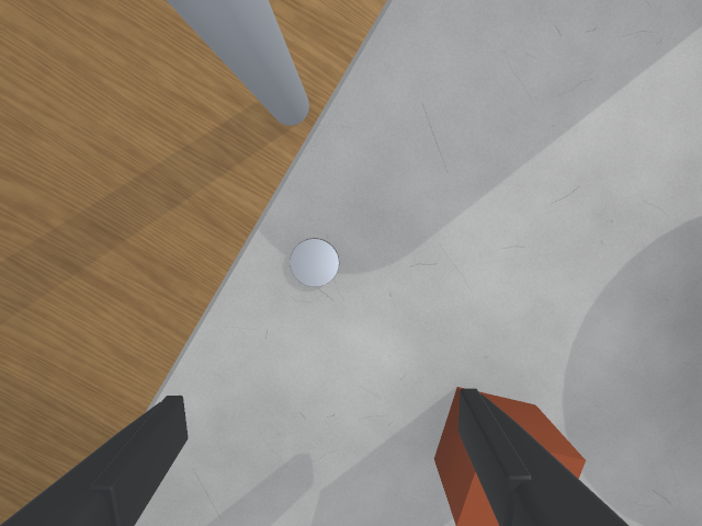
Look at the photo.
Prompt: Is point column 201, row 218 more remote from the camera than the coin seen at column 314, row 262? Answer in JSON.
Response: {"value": true}

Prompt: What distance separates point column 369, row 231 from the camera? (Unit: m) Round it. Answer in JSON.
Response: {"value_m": 0.15}

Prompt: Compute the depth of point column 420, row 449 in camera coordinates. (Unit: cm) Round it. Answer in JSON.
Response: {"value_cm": 17}

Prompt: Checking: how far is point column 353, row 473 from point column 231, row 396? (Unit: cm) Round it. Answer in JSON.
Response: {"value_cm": 6}

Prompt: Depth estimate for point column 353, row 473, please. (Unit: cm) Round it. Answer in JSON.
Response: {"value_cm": 17}

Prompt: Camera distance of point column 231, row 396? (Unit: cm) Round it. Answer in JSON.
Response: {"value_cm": 17}

